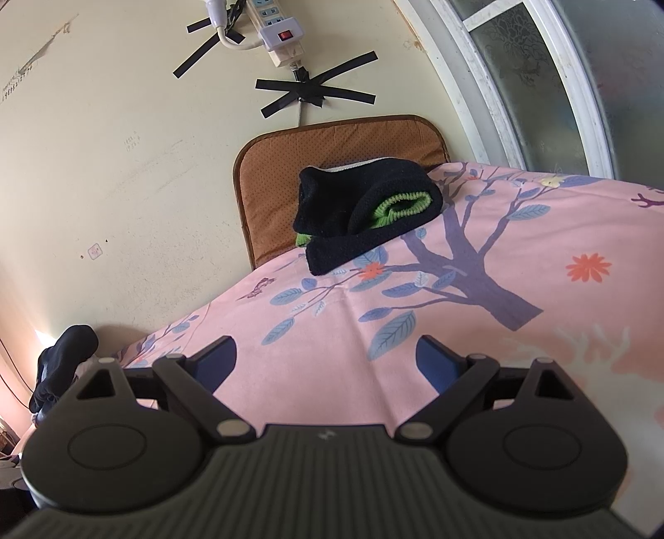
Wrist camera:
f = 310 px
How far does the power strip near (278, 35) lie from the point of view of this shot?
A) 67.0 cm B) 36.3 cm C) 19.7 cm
B)

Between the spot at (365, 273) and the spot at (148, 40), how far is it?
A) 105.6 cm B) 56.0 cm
B)

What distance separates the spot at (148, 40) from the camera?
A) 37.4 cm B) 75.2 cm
A)

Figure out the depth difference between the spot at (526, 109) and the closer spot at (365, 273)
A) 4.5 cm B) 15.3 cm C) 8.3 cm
C)

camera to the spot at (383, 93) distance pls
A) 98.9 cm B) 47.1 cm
B)

